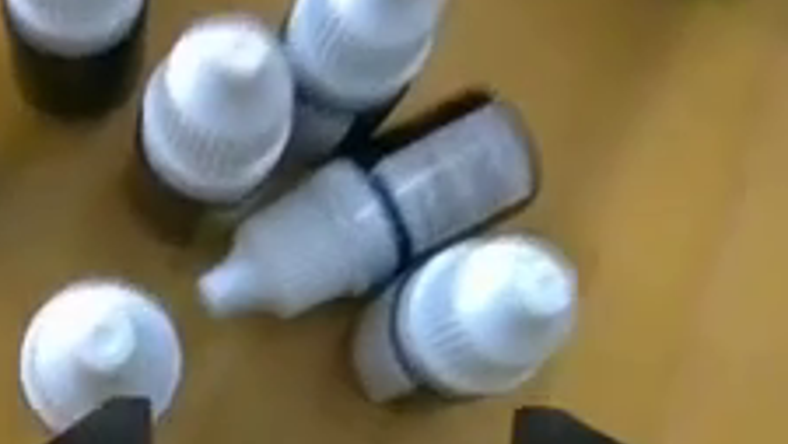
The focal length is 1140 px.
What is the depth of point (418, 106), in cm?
17.3
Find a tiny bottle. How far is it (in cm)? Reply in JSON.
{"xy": [464, 326], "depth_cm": 12.4}
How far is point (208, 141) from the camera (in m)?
0.127
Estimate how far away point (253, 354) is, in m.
0.161
